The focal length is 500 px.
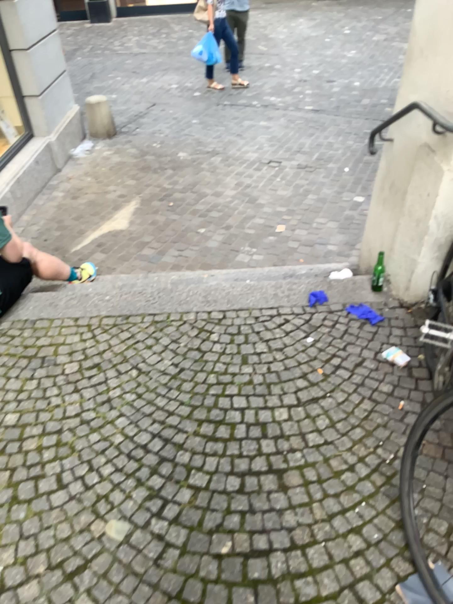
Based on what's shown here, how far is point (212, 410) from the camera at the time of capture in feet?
6.39

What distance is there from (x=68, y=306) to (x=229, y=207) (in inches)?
86.1

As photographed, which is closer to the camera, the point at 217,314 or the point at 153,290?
the point at 217,314

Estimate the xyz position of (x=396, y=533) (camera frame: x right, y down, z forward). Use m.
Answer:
(0.52, 0.72, 1.50)

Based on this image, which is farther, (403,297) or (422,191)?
(403,297)

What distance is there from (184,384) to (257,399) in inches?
12.4

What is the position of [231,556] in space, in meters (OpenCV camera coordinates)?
(0.02, 0.77, 1.46)

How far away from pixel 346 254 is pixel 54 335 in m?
2.20

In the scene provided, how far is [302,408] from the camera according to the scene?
1.94 m

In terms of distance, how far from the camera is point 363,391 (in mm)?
1983

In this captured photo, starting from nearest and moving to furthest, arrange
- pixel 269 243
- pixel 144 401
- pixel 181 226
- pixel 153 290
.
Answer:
pixel 144 401, pixel 153 290, pixel 269 243, pixel 181 226

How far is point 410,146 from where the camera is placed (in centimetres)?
231

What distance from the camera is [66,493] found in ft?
5.45

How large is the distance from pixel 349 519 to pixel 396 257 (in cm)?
134

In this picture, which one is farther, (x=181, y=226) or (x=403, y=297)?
(x=181, y=226)

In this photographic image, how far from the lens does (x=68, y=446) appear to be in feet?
6.00

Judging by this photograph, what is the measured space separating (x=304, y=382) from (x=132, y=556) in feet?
3.08

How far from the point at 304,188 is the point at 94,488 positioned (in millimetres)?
3610

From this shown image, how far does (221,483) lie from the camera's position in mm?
1665

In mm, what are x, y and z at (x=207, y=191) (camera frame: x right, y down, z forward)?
(-170, -992, 4719)

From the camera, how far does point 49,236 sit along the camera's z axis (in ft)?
13.1

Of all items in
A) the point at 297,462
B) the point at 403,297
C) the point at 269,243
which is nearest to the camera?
the point at 297,462

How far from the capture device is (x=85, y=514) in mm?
1592
